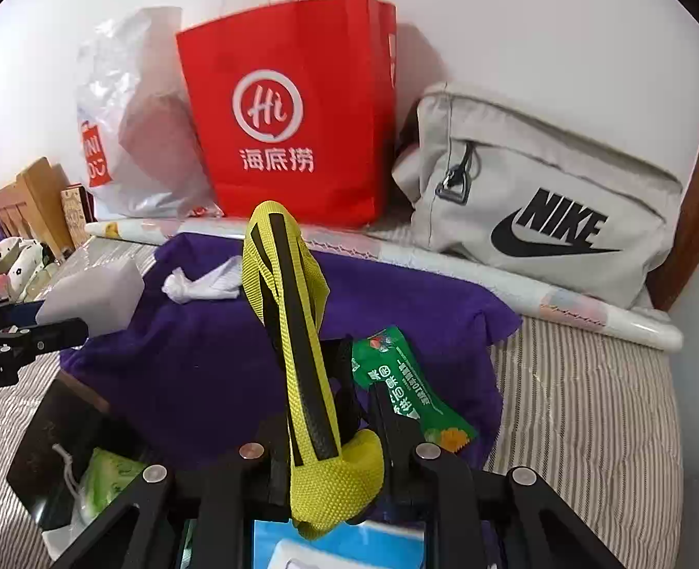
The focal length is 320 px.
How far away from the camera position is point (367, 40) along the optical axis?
0.756 feet

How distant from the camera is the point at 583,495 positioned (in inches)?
6.21

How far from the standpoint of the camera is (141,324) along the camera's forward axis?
10.34 inches

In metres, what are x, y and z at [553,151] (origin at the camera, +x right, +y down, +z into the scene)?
(0.194, -0.130, 0.239)

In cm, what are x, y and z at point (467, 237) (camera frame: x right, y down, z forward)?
(11.6, -4.8, 29.6)

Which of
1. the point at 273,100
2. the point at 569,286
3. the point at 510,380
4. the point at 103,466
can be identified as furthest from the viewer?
the point at 273,100

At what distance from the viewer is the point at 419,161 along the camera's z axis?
318 millimetres

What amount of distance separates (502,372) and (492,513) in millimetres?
213

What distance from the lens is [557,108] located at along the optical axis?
29.9 centimetres

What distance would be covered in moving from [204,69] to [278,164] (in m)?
0.15

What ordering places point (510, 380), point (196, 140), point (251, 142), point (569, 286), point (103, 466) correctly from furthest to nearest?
point (196, 140), point (251, 142), point (569, 286), point (510, 380), point (103, 466)

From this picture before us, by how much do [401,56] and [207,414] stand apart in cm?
43.9

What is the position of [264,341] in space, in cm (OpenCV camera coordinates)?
(-7.5, 4.9, 26.9)

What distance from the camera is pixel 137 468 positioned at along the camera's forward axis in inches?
5.91

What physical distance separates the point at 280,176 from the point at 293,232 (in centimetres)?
28.0

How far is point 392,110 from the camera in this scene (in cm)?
33.3

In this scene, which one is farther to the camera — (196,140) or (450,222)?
(196,140)

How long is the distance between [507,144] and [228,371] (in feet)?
1.06

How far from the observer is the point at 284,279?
9.1cm

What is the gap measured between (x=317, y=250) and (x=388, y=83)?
20.4 centimetres

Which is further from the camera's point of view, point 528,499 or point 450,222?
point 450,222

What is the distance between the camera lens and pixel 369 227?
38.9 centimetres
